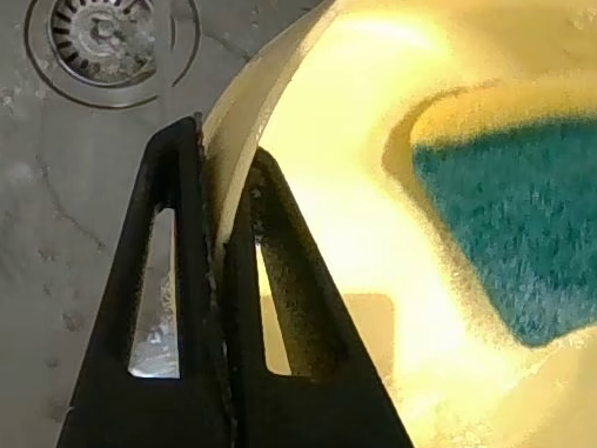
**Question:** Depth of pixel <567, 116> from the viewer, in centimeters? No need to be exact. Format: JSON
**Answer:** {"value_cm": 16}

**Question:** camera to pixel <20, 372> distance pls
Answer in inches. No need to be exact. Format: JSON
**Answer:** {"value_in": 15}

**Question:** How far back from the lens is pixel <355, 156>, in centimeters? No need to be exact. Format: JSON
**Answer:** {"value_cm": 17}

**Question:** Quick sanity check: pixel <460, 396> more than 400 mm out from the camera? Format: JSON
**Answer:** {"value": false}

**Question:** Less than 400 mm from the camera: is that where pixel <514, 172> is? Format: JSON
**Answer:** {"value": true}

